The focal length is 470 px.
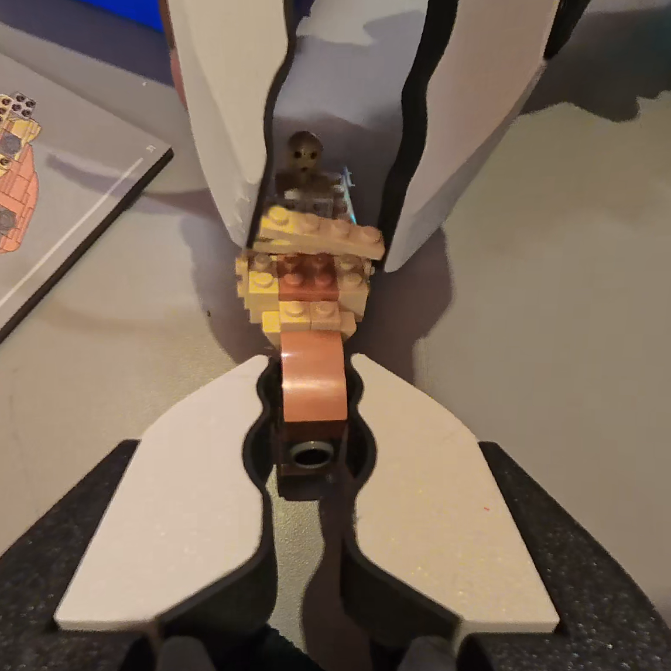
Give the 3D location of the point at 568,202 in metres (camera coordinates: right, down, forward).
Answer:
(0.107, -0.058, 0.234)

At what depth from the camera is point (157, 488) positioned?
0.256ft

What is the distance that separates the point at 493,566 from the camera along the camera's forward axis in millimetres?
67

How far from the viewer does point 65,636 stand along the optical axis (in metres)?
0.054

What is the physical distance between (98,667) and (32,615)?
0.043 feet

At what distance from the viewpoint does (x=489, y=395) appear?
180 millimetres

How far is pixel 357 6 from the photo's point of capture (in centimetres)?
26.9

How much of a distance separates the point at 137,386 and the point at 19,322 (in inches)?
1.83

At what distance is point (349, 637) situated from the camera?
0.432 feet

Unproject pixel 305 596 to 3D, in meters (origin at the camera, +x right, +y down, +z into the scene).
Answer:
(-0.009, 0.081, 0.135)

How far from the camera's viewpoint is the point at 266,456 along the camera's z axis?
0.101 metres

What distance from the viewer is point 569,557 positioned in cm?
6.9

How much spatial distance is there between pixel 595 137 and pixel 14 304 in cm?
27.1

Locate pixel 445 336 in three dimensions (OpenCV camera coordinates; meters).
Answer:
(0.043, 0.003, 0.188)

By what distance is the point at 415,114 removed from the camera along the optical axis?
118 millimetres
